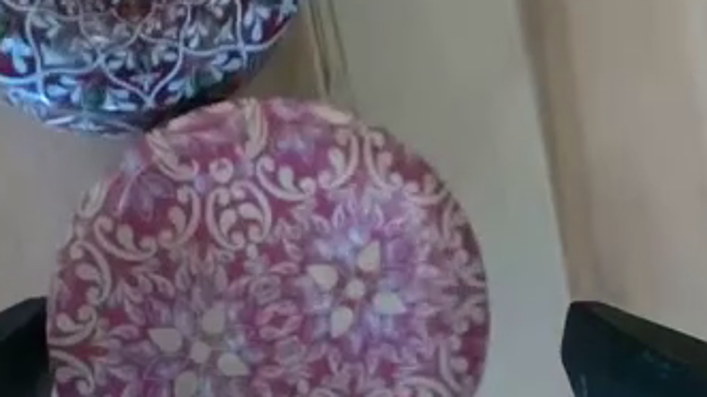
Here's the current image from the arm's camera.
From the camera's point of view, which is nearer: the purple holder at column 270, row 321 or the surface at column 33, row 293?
purple holder at column 270, row 321
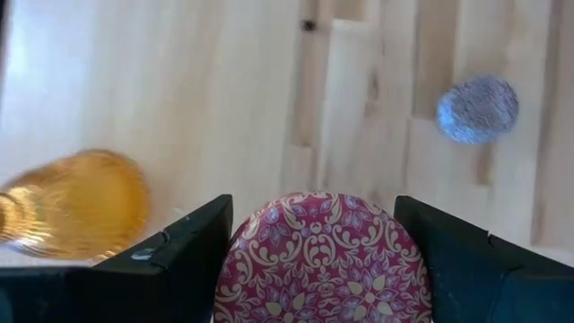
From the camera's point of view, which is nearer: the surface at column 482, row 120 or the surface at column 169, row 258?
surface at column 169, row 258
